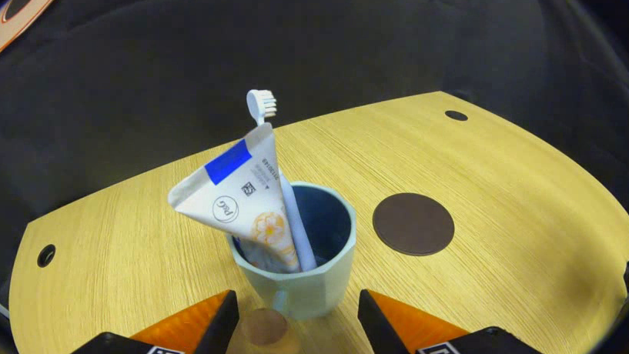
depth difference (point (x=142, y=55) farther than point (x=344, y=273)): 3.9 inches
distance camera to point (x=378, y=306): 4.5 inches
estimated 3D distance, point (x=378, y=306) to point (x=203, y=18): 16.2 inches
